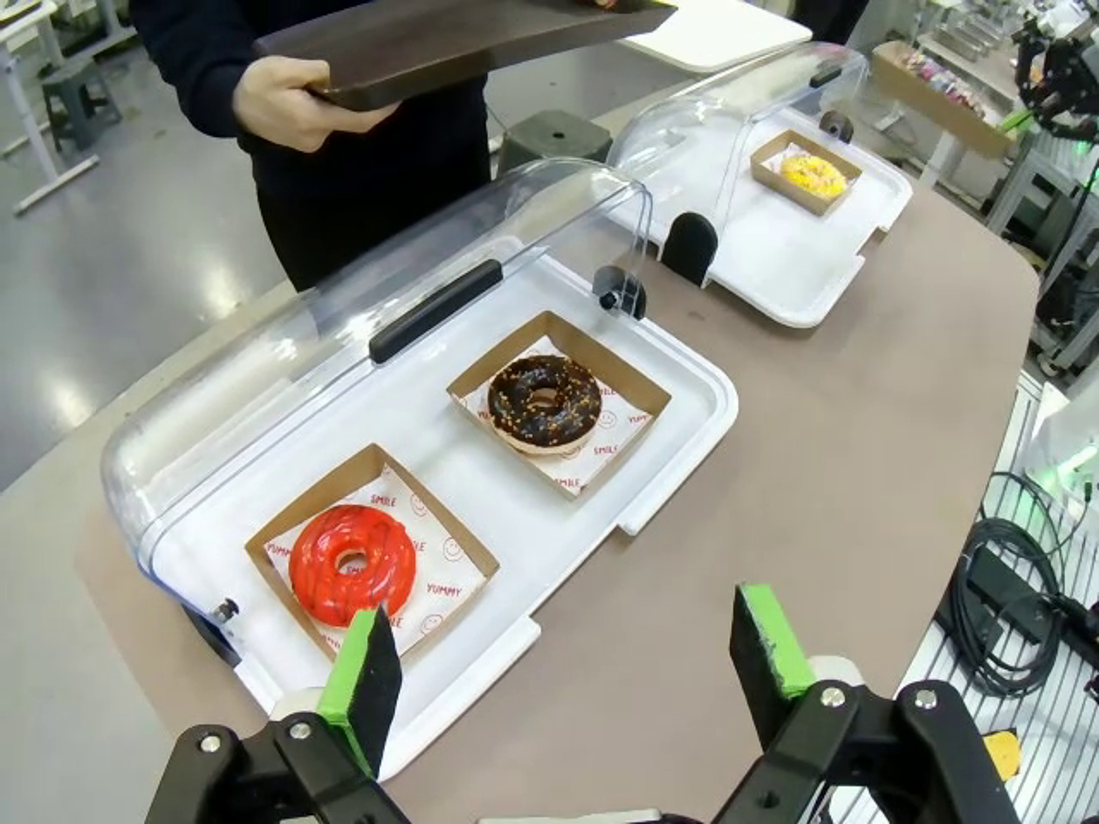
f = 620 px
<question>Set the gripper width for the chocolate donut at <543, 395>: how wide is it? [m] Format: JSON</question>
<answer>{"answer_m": 0.092}</answer>
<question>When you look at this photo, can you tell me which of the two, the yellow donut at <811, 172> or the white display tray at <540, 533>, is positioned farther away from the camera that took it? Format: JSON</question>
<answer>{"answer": "yellow donut"}</answer>
